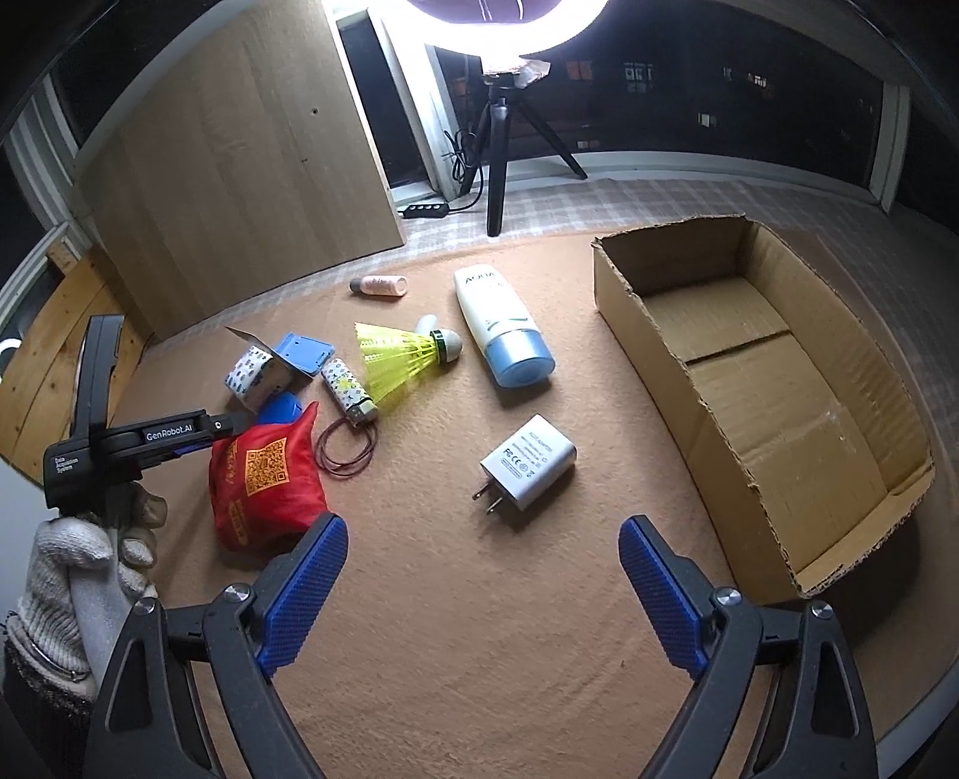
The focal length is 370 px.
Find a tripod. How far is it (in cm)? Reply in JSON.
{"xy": [507, 98], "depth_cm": 29.5}
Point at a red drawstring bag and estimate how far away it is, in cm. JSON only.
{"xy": [268, 496], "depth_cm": 21.2}
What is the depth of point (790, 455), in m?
0.182
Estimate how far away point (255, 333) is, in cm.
39.9
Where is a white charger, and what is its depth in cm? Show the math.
Location: (537, 453)
Edge pixels: (499, 445), (542, 492)
Size in the image = √((542 − 499)² + (492 − 445)²) = 64 px
Physical size ≈ 3.7 cm
Distance = focal length × physical size / size in the image = 370 × 3.7 / 64 = 21.4 cm
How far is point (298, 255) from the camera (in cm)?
42.1
